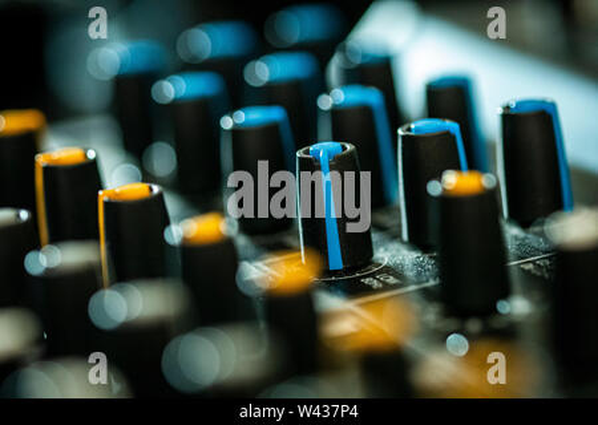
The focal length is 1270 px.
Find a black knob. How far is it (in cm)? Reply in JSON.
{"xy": [469, 243], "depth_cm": 14.6}
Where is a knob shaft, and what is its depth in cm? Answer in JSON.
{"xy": [424, 168], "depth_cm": 16.6}
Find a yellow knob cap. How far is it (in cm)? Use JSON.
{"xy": [203, 229], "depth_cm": 14.6}
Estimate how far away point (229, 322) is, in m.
0.14
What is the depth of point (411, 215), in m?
0.17
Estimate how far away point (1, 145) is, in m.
0.20
